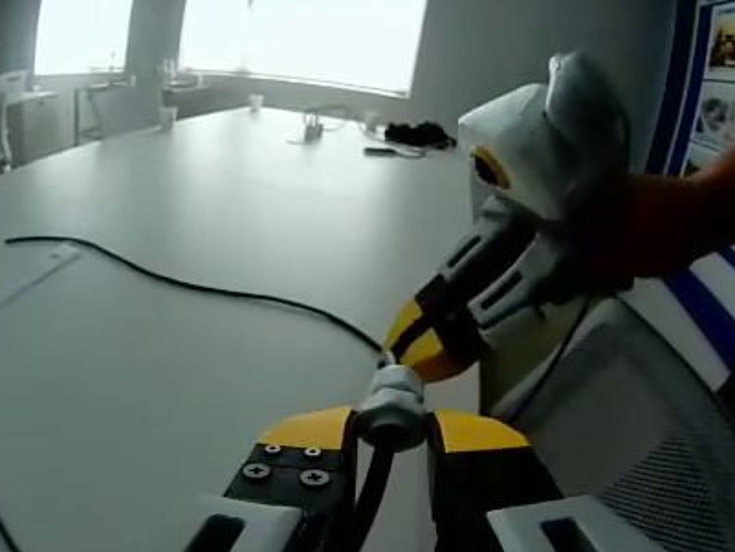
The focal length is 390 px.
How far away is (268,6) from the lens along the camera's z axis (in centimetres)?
222.1

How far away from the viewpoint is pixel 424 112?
226.2 cm

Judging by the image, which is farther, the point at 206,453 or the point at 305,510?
the point at 206,453

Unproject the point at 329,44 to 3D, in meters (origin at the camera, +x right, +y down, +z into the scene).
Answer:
(-0.281, -1.539, 2.270)

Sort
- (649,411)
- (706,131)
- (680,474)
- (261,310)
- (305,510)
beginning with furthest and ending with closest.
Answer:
(706,131), (261,310), (649,411), (680,474), (305,510)

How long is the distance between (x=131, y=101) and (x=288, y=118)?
769 mm

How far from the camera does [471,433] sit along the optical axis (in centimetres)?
9.5

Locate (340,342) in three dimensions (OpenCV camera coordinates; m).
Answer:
(-0.031, 0.074, 0.429)

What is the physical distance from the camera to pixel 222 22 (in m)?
2.351

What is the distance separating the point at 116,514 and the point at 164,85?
304.8cm

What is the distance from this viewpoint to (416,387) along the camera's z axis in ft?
0.428

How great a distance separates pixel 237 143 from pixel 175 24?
2336 mm

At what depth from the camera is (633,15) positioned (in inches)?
60.34

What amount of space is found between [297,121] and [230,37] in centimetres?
146.1

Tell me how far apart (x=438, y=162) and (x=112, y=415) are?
1281mm

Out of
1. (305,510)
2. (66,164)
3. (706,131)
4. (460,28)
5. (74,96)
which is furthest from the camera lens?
(74,96)

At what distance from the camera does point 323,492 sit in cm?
7.4

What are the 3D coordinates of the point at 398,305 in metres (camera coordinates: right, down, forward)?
(0.041, 0.039, 0.511)

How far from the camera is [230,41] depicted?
94.91 inches

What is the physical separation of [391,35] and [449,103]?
600 mm

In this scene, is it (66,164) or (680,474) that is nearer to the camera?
(680,474)

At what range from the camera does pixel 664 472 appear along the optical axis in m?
0.173
